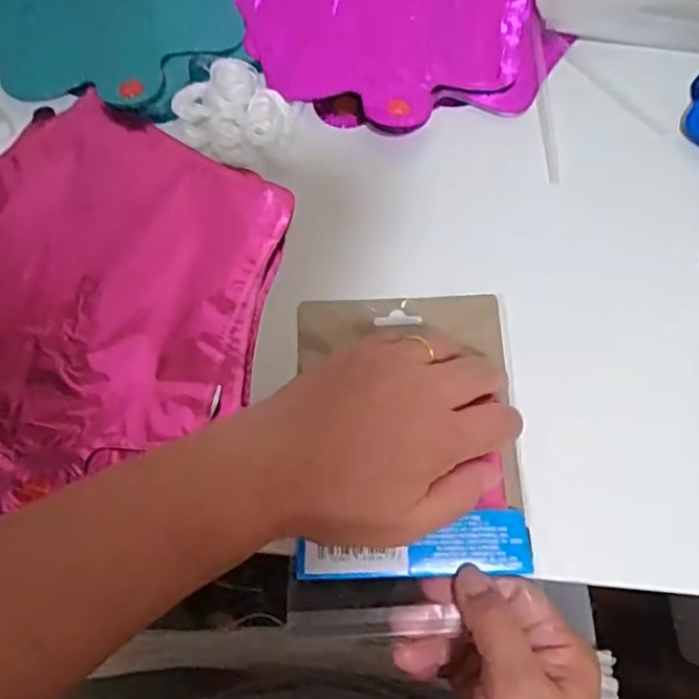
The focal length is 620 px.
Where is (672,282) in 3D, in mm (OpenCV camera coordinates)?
(204, -42, 392)

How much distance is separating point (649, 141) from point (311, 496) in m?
0.319

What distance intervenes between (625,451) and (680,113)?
0.221 meters

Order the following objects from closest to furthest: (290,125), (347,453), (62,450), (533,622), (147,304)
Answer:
(347,453)
(533,622)
(62,450)
(147,304)
(290,125)

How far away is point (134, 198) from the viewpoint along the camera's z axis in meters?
0.388

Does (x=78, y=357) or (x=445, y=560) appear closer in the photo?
(x=445, y=560)

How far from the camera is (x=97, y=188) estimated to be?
0.390 metres

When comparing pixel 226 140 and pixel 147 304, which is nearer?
pixel 147 304

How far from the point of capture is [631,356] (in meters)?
0.406

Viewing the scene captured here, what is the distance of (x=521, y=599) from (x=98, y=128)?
1.232 feet

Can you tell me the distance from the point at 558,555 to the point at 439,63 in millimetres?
331

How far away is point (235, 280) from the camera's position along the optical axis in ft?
1.176

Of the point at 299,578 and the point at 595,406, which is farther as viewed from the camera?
the point at 595,406

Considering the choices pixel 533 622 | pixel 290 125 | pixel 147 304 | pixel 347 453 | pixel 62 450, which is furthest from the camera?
pixel 290 125

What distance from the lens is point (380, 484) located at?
0.827ft

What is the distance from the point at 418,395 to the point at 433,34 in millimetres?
284

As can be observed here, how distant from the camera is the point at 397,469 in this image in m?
0.254

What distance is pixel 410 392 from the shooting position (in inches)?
10.36

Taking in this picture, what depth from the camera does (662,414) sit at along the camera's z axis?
15.64 inches

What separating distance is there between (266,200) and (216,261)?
52mm

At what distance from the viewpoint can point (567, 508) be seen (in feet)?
1.343

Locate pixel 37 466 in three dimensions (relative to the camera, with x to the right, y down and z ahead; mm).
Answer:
(-158, 59, 314)

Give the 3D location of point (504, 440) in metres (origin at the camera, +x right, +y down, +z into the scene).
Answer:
(0.071, 0.042, 0.285)
